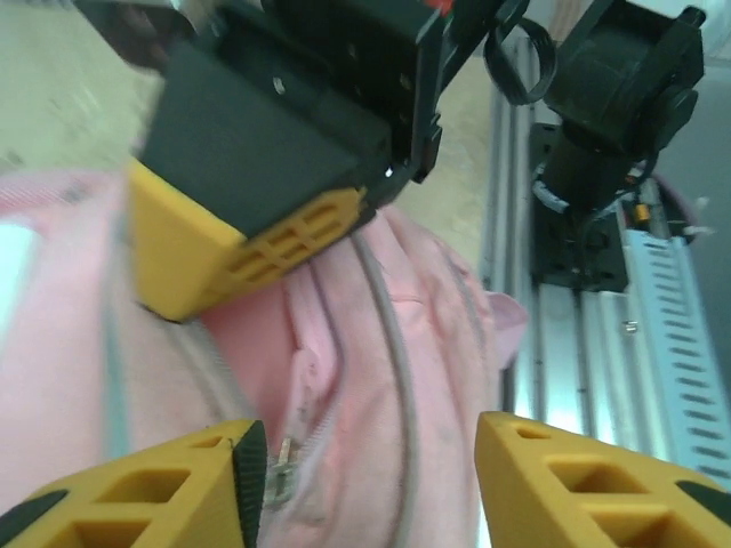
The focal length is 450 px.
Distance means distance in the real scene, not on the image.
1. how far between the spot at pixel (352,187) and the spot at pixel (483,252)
10.1 in
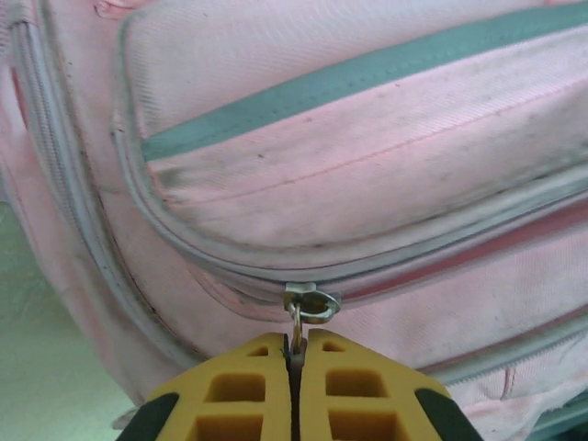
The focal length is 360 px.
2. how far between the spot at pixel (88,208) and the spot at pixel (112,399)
4.9 in
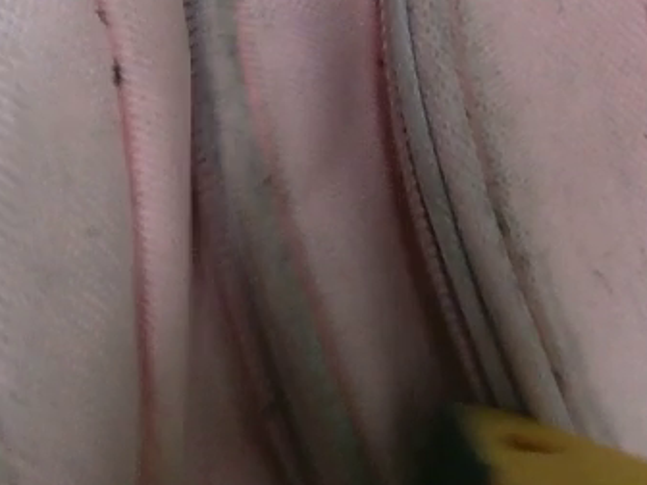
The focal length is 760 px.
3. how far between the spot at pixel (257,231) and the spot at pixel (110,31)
1.1 in
